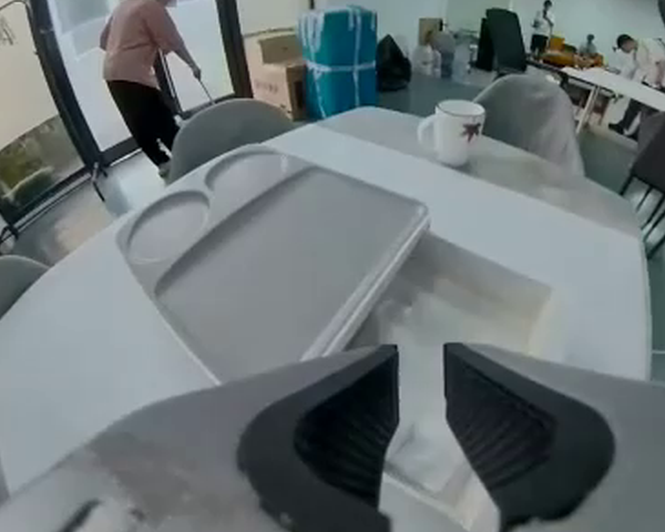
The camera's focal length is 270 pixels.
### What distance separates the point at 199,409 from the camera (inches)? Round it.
3 inches.

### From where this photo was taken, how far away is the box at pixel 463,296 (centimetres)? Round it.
24 centimetres.

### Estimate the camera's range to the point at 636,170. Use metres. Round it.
0.67 metres.

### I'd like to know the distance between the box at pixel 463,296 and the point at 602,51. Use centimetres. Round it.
651 centimetres.

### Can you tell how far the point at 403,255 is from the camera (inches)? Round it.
8 inches.

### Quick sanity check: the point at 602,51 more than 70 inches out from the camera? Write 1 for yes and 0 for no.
1

